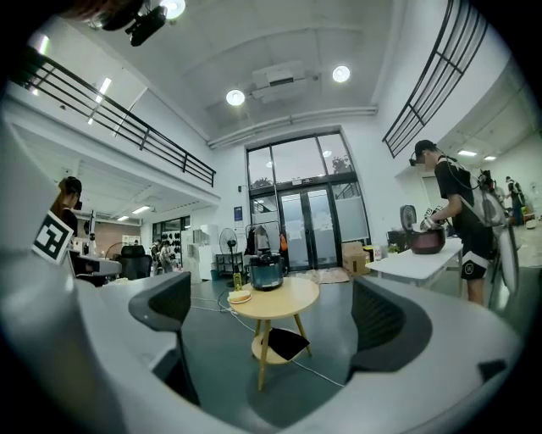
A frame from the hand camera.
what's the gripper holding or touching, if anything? nothing, as far as i can see
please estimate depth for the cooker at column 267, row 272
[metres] 0.83 m
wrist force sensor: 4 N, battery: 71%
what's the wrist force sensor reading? the wrist force sensor reads 4 N.
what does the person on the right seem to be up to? handling a pot-like cooker on a table
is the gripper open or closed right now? it's open, with a wide gap between the two jaws.
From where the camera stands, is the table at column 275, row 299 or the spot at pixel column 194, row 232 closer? the table at column 275, row 299
